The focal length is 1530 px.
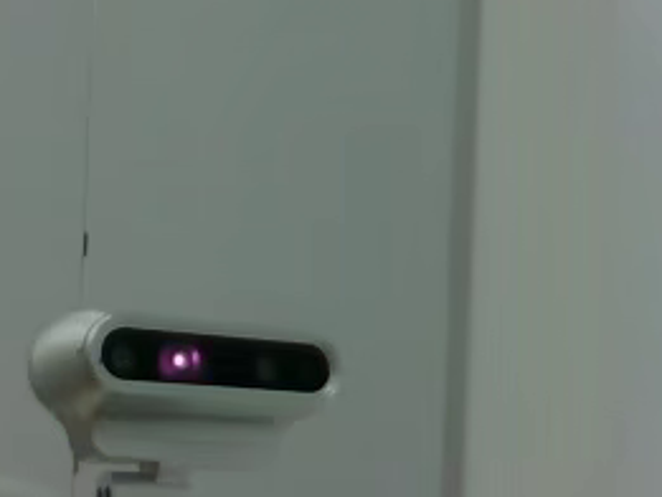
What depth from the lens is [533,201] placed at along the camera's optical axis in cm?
120.8

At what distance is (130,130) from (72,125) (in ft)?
0.161

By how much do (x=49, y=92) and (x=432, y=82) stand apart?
0.330m

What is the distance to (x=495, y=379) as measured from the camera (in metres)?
1.283

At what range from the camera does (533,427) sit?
3.944ft

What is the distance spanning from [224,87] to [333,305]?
212 mm

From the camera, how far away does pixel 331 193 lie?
1.337 m

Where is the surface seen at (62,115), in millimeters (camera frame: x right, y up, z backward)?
(-228, 113, -1299)

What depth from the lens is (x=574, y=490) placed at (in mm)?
1130

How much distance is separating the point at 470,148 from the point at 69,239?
14.03 inches

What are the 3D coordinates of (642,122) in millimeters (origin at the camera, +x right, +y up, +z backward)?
(208, 84, -1028)

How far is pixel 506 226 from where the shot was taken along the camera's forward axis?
1269 mm

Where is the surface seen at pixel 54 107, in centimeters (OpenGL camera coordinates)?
(-23.4, 11.9, -129.8)

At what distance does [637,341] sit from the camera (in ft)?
3.395

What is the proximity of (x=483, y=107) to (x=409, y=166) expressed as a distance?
3.21 inches

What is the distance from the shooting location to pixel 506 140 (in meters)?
1.271

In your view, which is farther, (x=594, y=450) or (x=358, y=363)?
(x=358, y=363)

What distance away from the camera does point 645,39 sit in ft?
3.358

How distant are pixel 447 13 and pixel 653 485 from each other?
0.501 metres
